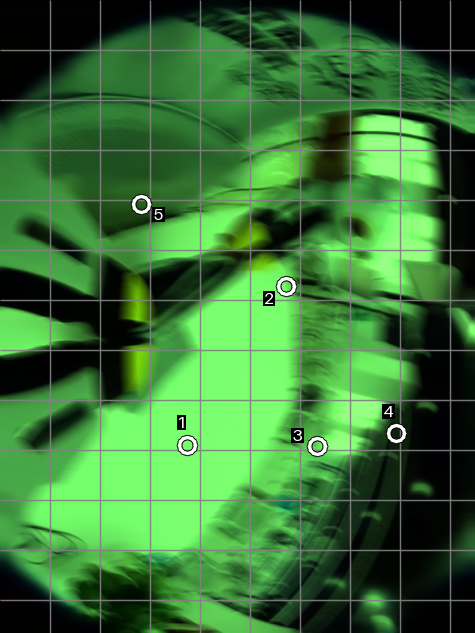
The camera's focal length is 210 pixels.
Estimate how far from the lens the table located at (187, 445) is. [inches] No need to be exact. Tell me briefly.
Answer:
About 19 in from the camera.
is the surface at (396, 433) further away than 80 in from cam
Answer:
Yes.
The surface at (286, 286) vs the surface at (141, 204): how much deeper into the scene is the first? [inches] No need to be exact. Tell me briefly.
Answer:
Estimated 22 in.
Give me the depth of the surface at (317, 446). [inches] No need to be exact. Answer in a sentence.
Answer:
The camera is 99 in from the surface at (317, 446).
